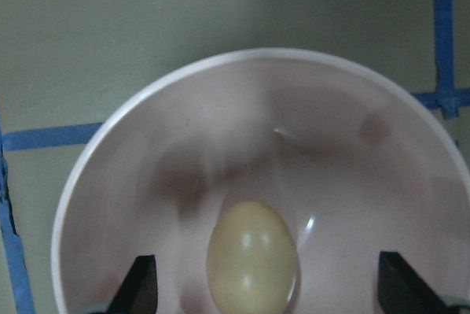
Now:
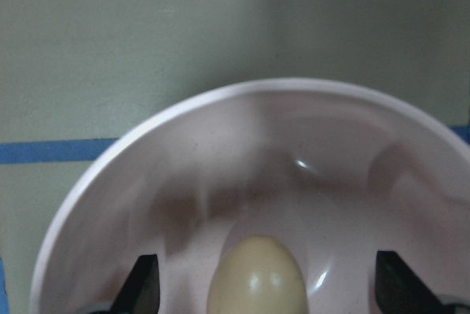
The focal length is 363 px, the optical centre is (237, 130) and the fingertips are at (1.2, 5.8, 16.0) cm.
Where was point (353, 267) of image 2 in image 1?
[337, 225]
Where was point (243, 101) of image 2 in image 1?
[230, 71]
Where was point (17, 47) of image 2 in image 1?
[23, 44]
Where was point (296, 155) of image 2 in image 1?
[281, 125]
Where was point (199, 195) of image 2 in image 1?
[194, 168]
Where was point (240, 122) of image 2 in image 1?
[227, 97]
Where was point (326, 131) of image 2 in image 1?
[305, 101]
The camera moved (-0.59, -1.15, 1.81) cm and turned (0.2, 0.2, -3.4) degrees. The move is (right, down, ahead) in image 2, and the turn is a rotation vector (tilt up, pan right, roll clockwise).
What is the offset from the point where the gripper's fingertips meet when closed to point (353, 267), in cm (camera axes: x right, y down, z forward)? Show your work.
Match in image 1: (337, 225)
Lens distortion: small
Corrected for the turn = (337, 225) rotated by (-0.2, -0.2, 3.4) degrees = (330, 232)
Parallax in y = 232 − 267 = -35 px
Pixels from centre = 232 − 130 = 102 px
Depth = (focal length × move down − pixels from centre × move ahead) ÷ parallax = (363 × (-1.15) − 102 × 1.81) ÷ (-35) = (-417.45 − 184.62) ÷ (-35) = -602.07 ÷ (-35) = 17.2 cm
Right of the camera = (x − centre x) × depth ÷ focal length = (353 − 237) × 17.2 ÷ 363 = 5.5 cm
Down from the camera = (y − centre y) × depth ÷ focal length = (267 − 130) × 17.2 ÷ 363 = 6.5 cm
From the fingertips = (right, down, depth) − fingertips = (5.5, 6.5, 17.2) − (1.2, 5.8, 16.0) = (4.3, 0.7, 1.2) cm
Would the fingertips close on that exact spot? maybe
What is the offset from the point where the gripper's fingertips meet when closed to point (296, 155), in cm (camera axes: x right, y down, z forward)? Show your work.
Match in image 1: (281, 125)
Lens distortion: small
Corrected for the turn = (281, 125) rotated by (-0.2, -0.2, 3.4) degrees = (280, 129)
Parallax in y = 129 − 155 = -26 px
Pixels from centre = 129 − 130 = -1 px
Depth = (focal length × move down − pixels from centre × move ahead) ÷ parallax = (363 × (-1.15) − (-1) × 1.81) ÷ (-26) = (-417.45 − (-1.81)) ÷ (-26) = -415.64 ÷ (-26) = 16.0 cm
Right of the camera = (x − centre x) × depth ÷ focal length = (296 − 237) × 16.0 ÷ 363 = 2.6 cm
Down from the camera = (y − centre y) × depth ÷ focal length = (155 − 130) × 16.0 ÷ 363 = 1.1 cm
From the fingertips = (right, down, depth) − fingertips = (2.6, 1.1, 16.0) − (1.2, 5.8, 16.0) = (1.4, -4.7, 0.0) cm
Would the fingertips close on that exact spot? no
